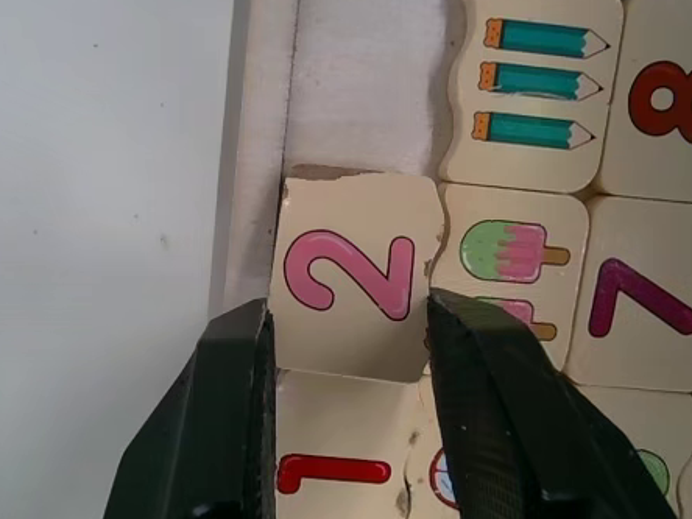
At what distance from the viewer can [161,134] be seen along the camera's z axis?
0.104 meters

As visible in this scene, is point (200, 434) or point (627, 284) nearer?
point (200, 434)

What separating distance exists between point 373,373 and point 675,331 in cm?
5.9

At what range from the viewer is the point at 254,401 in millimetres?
72

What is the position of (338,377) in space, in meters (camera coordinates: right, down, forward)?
(-0.001, 0.021, 0.111)

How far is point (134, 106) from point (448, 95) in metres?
0.054

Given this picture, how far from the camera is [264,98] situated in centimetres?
10.4

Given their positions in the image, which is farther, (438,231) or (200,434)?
(438,231)

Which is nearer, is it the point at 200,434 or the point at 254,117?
the point at 200,434

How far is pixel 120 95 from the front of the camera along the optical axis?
0.335ft

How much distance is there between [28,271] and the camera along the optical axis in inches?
4.16

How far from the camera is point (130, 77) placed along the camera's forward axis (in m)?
0.102

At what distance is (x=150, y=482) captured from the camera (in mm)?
63

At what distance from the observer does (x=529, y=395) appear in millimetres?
72

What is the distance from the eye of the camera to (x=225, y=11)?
0.332 feet

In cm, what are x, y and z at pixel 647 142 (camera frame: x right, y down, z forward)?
(5.2, -2.0, 11.1)

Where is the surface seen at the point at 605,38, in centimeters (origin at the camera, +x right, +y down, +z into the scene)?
(4.4, -3.7, 10.7)

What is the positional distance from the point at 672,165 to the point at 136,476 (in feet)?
0.331

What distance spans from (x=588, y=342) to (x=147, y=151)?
8.6cm

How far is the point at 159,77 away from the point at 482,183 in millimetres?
58

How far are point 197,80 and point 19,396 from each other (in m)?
0.067
